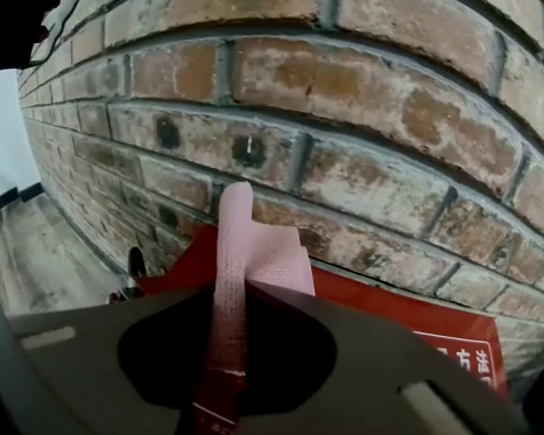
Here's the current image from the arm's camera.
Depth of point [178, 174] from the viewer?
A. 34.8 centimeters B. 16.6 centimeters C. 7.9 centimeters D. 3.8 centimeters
B
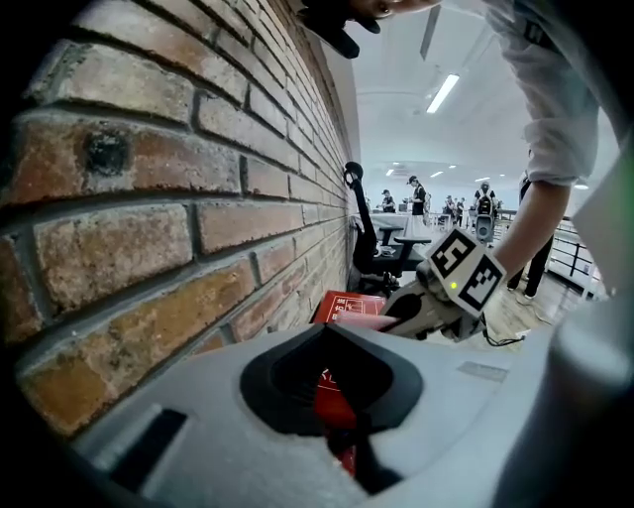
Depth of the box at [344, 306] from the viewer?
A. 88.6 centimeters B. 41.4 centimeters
B
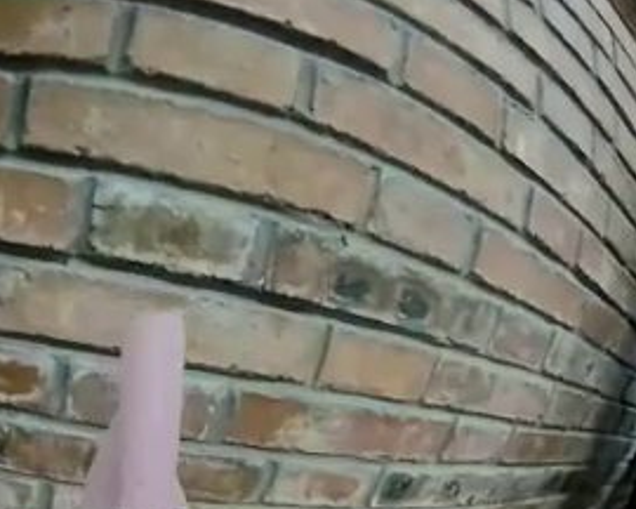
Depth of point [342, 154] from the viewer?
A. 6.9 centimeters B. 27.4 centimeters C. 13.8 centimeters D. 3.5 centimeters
B
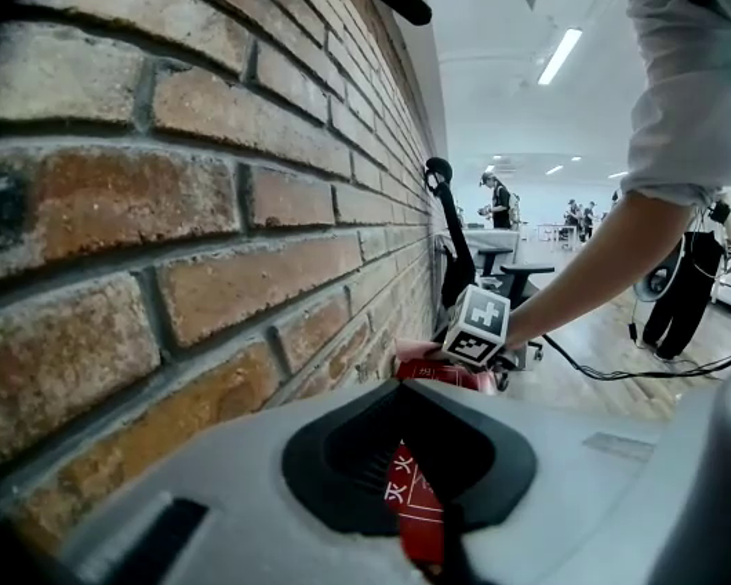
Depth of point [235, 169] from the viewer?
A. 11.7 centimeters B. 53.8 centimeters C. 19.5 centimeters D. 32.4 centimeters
A
